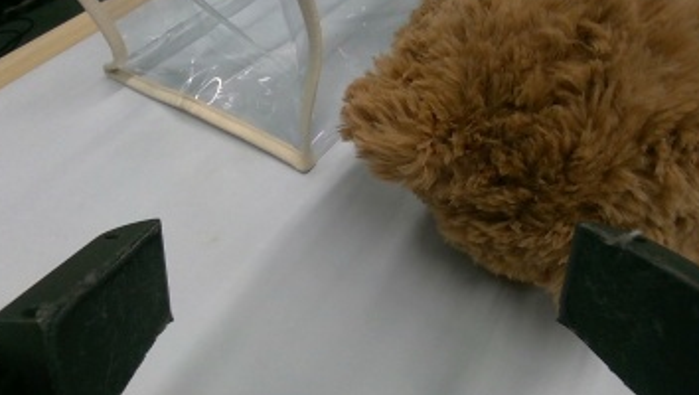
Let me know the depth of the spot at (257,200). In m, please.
0.252
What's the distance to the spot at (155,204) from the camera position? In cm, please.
25.2
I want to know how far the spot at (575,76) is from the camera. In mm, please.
121
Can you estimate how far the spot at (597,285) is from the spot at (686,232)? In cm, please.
7.5
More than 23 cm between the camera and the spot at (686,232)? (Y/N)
N
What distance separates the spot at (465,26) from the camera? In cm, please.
15.0
